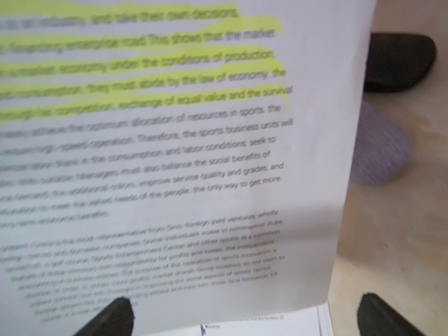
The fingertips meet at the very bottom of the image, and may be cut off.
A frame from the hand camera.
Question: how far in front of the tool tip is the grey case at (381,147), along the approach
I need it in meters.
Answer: 0.153m.

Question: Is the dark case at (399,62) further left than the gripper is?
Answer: No.

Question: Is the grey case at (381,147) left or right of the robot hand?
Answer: Right.

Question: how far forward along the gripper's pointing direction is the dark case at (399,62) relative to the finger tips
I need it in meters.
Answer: 0.223m.

